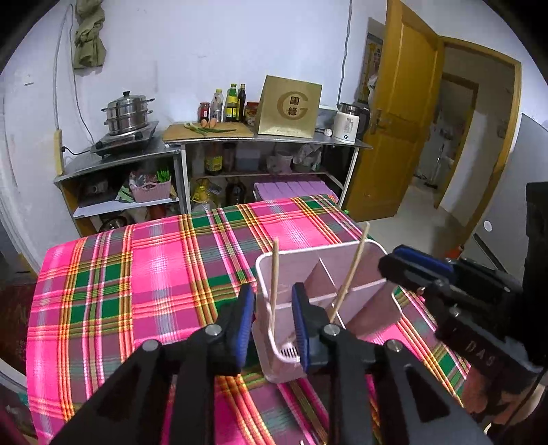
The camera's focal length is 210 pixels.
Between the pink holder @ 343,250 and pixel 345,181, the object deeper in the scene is pixel 345,181.
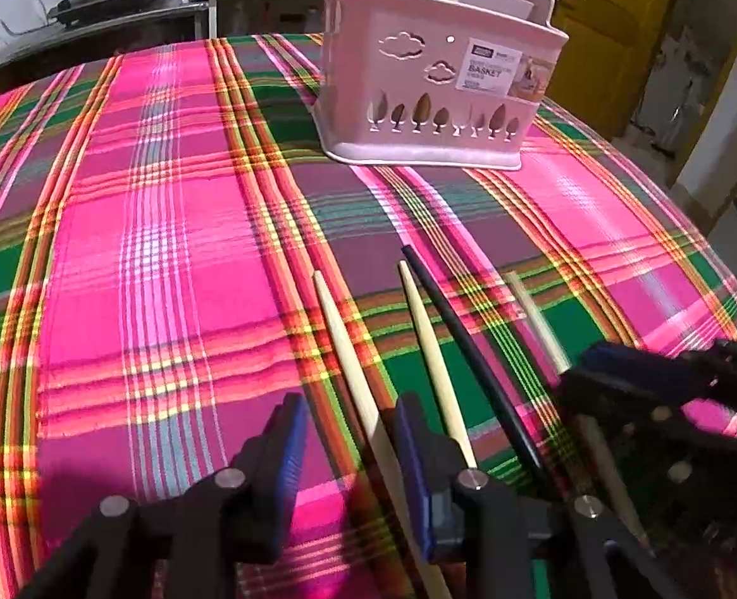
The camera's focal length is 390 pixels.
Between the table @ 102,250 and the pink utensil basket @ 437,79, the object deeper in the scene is the pink utensil basket.
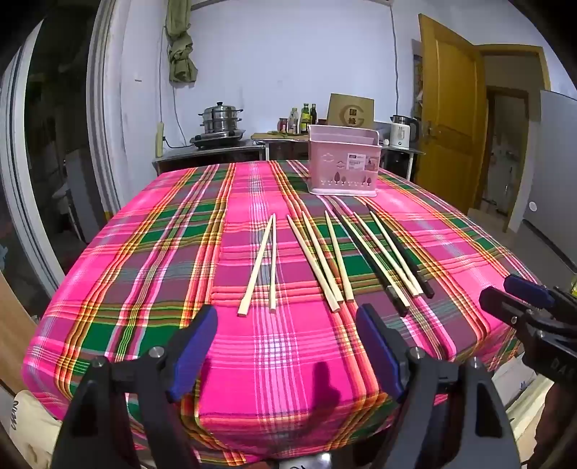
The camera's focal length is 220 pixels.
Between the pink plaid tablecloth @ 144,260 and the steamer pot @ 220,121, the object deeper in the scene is the steamer pot.
